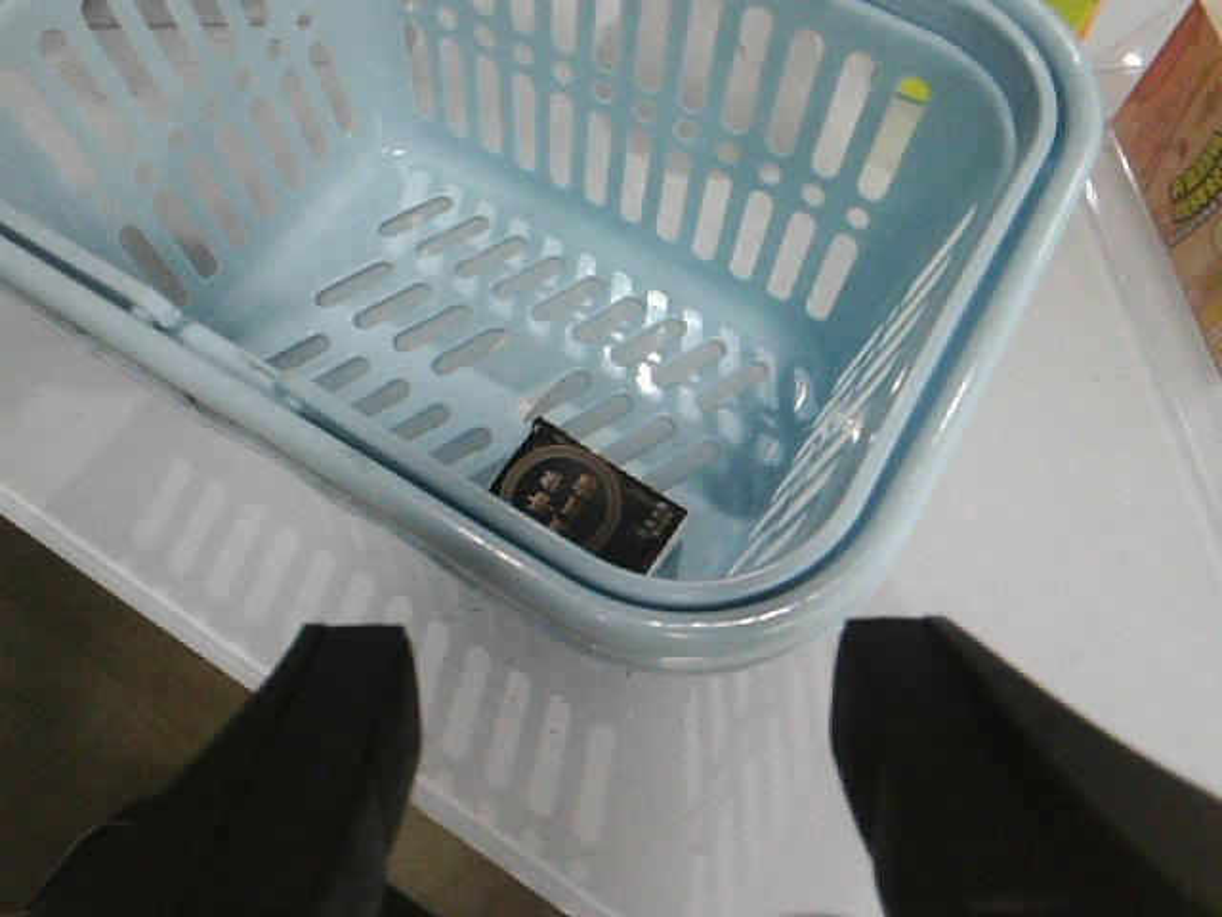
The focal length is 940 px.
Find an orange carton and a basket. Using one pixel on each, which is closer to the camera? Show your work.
Orange carton: at (1169, 125), depth ≈ 44.8 cm
Basket: at (736, 239), depth ≈ 40.2 cm
Compare the depths: 40.2 < 44.8
Answer: basket
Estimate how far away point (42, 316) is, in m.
0.238
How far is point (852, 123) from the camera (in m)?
0.327
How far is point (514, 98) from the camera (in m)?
0.411
